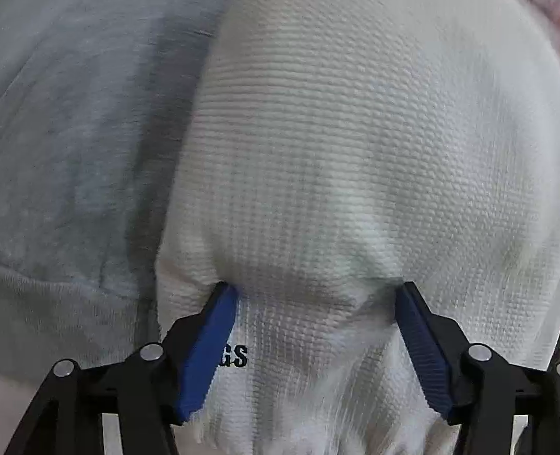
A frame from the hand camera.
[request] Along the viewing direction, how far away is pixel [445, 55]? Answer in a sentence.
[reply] The distance between the lens and pixel [445, 55] is 3.4 in.
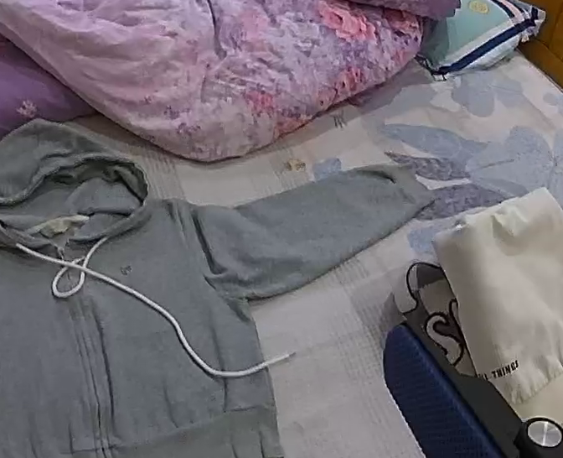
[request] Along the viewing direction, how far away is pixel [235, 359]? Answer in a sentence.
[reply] The distance between the lens and pixel [235, 359] is 23.4 in.
